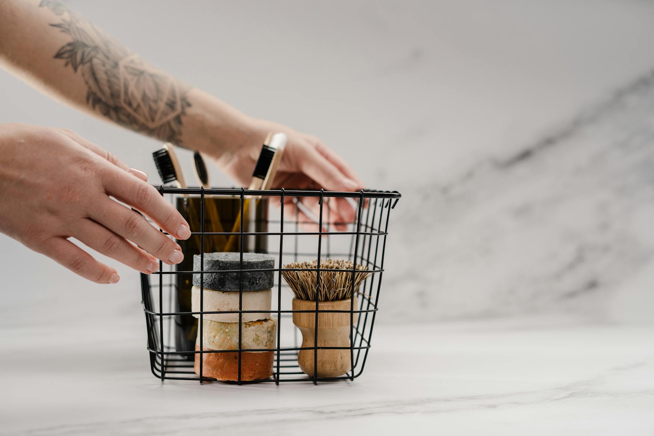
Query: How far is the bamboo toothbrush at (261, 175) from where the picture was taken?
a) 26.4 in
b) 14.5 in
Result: a) 26.4 in
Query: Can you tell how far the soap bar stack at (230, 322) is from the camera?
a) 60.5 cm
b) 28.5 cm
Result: a) 60.5 cm
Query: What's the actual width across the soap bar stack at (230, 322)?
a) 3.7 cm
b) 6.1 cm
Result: b) 6.1 cm
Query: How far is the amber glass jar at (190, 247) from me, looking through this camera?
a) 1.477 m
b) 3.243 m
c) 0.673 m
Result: c) 0.673 m
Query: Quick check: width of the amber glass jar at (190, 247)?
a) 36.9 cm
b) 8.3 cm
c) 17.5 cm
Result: b) 8.3 cm
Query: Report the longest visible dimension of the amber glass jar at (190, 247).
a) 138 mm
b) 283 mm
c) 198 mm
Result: a) 138 mm
